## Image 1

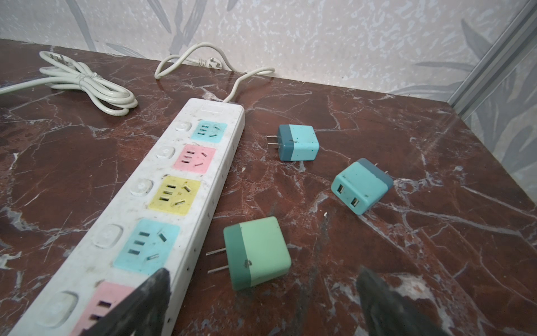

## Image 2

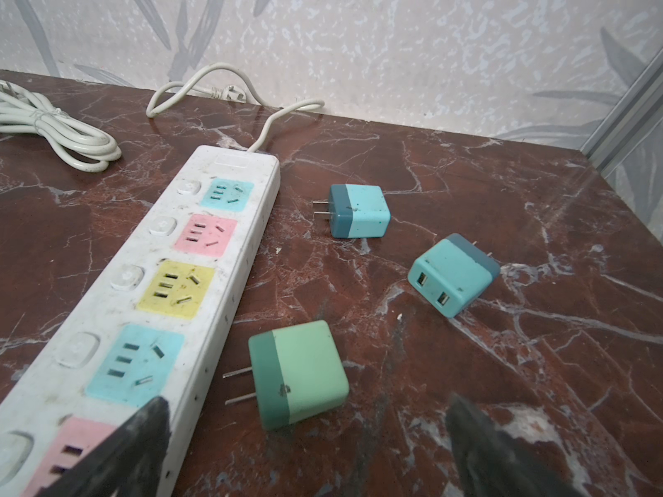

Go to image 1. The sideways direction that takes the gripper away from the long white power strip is right.
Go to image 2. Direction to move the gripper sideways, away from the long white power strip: right.
